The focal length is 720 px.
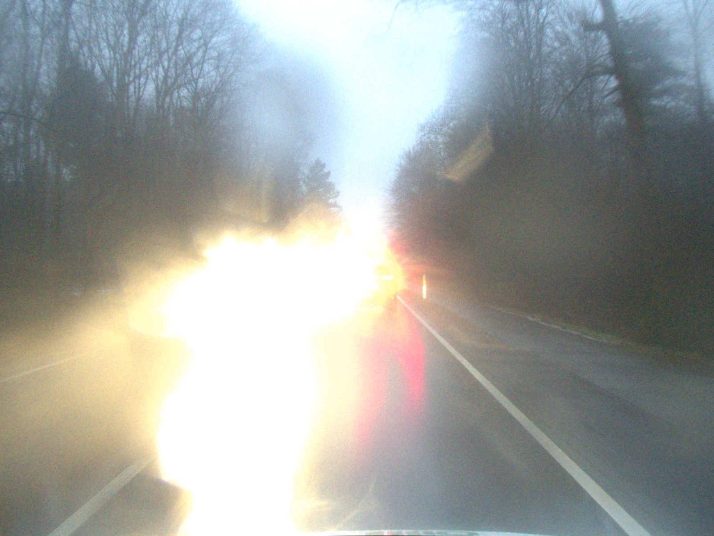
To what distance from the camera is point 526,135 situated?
29792 mm

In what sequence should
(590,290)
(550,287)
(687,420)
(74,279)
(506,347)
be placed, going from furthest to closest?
(550,287) > (74,279) > (590,290) > (506,347) > (687,420)

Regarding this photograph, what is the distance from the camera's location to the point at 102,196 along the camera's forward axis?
127 feet

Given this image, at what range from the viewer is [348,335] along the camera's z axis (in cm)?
2155

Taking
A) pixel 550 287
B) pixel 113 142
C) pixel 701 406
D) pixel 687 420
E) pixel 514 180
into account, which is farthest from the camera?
pixel 514 180

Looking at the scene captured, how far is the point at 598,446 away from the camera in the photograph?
20.4 feet

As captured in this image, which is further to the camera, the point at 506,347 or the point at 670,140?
the point at 670,140

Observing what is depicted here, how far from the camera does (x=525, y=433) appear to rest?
6.83 m

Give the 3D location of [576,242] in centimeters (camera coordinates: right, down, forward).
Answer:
(919, -103, 2985)

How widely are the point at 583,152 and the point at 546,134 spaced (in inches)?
124

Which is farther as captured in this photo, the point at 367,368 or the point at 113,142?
the point at 113,142

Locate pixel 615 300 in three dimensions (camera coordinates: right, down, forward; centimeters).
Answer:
(1060, 128, 2921)

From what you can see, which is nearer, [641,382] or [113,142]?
[641,382]

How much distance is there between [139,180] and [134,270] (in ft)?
16.5

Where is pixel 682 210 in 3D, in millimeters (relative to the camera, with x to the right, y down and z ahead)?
(10035, -1696, 21841)

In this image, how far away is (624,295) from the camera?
98.5 ft

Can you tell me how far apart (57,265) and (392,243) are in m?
16.6

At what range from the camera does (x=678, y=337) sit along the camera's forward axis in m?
20.9

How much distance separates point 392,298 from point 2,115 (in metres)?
16.4

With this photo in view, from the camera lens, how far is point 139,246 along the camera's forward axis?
41.6 metres

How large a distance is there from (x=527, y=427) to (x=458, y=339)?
801cm

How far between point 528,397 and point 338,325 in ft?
43.2

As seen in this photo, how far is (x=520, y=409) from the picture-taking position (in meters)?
7.59
